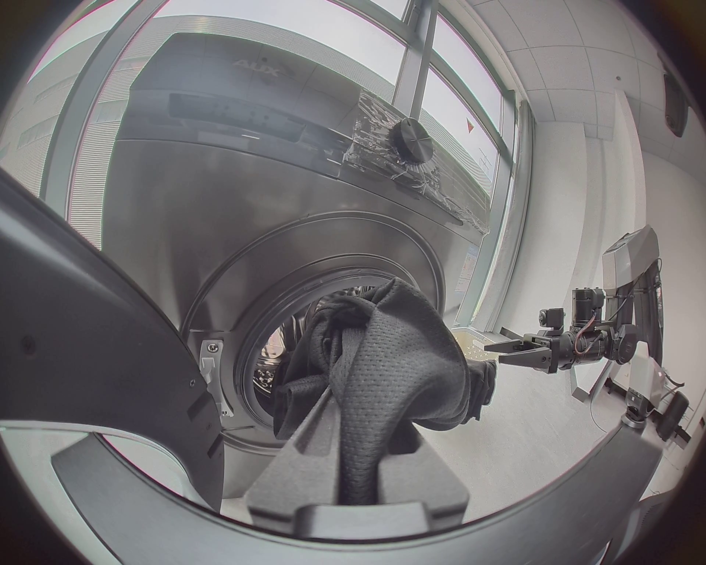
Checking: how far is the surface at (492, 152) from the surface at (280, 244)?
about 91.4in
Checking: how far is the surface at (490, 149) from the surface at (297, 184)?
about 87.9in
Checking: how far is the surface at (487, 166) from the surface at (375, 203)?
about 80.1in
